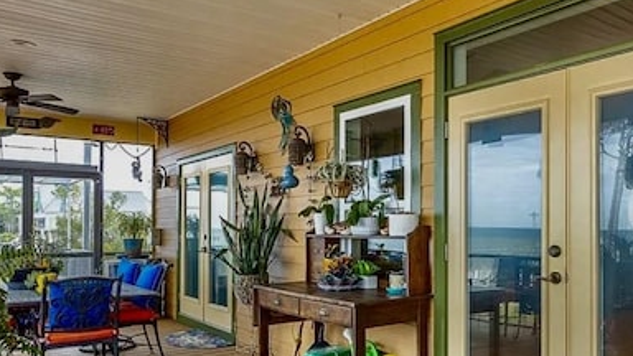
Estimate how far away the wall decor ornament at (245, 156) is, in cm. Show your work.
Edge pixels: (246, 141), (246, 175)
True span ≈ 35.1 cm
Apparent span = 175 − 141 = 34 px
Focal length ≈ 560 px
Distance from the camera = focal length × true span / apparent span = 560 × 35.1 / 34 = 578.1 cm
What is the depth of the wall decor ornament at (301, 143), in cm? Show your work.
Edge pixels: (299, 124), (299, 166)
True span ≈ 35.0 cm
Apparent span = 166 − 124 = 42 px
Distance from the camera = focal length × true span / apparent span = 560 × 35.0 / 42 = 466.7 cm
